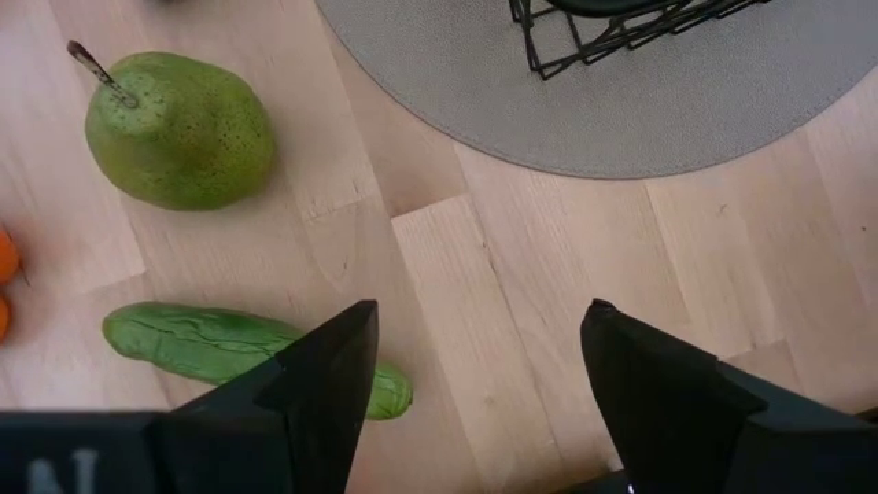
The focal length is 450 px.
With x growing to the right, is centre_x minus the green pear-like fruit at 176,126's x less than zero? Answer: No.
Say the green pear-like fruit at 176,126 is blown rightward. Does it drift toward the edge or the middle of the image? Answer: The middle.
